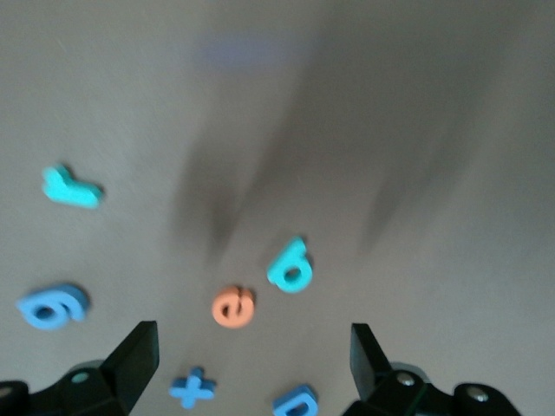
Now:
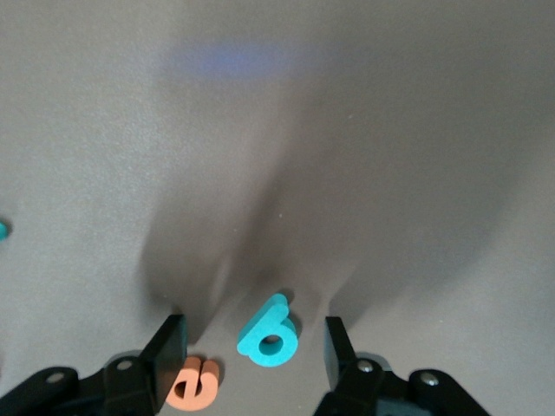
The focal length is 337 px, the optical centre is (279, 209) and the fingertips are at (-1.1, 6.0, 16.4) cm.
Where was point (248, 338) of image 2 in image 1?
[274, 269]
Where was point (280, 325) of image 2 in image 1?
[298, 258]
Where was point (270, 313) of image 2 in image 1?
[291, 250]
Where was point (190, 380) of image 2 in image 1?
[232, 303]
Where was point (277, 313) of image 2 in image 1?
[296, 250]
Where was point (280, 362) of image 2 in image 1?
[300, 288]
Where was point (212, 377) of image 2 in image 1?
[249, 300]
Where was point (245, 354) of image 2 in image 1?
[273, 282]
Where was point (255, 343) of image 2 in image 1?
[280, 273]
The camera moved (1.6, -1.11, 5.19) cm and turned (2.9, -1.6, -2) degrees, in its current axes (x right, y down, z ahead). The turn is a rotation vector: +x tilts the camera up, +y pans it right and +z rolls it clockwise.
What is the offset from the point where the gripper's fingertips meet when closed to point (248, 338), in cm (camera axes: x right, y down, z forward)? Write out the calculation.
Same point in image 1: (274, 269)
Lens distortion: small
With the camera's turn undone = (274, 269) rotated by (-2.9, 1.6, 2) degrees = (281, 287)
Parallax in y = 287 - 338 = -51 px
Pixels from centre = 287 - 209 = 78 px
Depth = (focal length * move down - pixels from centre * move ahead) / parallax = (337 * (-1.11) - 78 * 5.19) / (-51) = (-374.07 - 404.82) / (-51) = -778.89 / (-51) = 15.3 cm
Right of the camera = (x - centre x) * depth / focal length = (248 - 279) * 15.3 / 337 = -1.4 cm
Down from the camera = (y - centre y) * depth / focal length = (338 - 209) * 15.3 / 337 = 5.9 cm
From the fingertips = (right, down, depth) - fingertips = (-1.4, 5.9, 15.3) - (-1.1, 6.0, 16.4) = (-0.3, -0.1, -1.1) cm
If I closed now, would that point be between the fingertips? yes
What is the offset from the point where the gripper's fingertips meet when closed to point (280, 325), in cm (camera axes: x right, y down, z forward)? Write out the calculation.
Same point in image 1: (298, 258)
Lens distortion: small
With the camera's turn undone = (298, 258) rotated by (-2.9, 1.6, 2) degrees = (306, 276)
Parallax in y = 276 - 325 = -49 px
Pixels from centre = 276 - 209 = 67 px
Depth = (focal length * move down - pixels from centre * move ahead) / parallax = (337 * (-1.11) - 67 * 5.19) / (-49) = (-374.07 - 347.73) / (-49) = -721.8 / (-49) = 14.7 cm
Right of the camera = (x - centre x) * depth / focal length = (280 - 279) * 14.7 / 337 = 0.0 cm
Down from the camera = (y - centre y) * depth / focal length = (325 - 209) * 14.7 / 337 = 5.1 cm
From the fingertips = (right, down, depth) - fingertips = (0.0, 5.1, 14.7) - (-1.1, 6.0, 16.4) = (1.1, -0.9, -1.7) cm
If I closed now, would that point be between the fingertips? maybe
